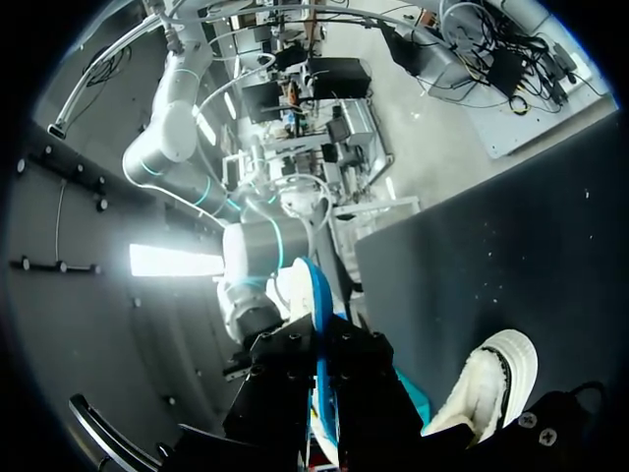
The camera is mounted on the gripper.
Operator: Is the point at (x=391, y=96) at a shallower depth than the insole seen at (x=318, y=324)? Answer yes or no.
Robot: No
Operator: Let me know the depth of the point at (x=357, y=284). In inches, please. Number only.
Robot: 52.2
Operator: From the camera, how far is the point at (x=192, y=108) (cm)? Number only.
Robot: 33.3
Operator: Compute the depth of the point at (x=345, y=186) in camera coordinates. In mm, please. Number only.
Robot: 3180
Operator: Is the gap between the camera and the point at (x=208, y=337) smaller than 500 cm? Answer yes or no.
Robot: Yes
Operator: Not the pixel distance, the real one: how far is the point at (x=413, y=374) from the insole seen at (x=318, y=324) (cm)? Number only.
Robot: 42.8
